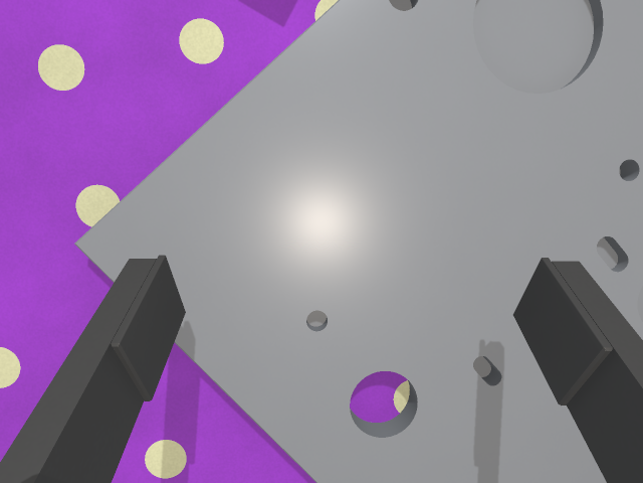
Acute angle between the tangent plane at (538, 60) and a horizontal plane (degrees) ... 0
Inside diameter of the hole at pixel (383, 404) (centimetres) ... 2.1
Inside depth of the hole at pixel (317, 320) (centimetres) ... 0.5
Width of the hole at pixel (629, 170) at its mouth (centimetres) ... 0.7
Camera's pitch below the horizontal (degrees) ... 84
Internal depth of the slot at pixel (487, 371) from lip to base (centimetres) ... 0.6
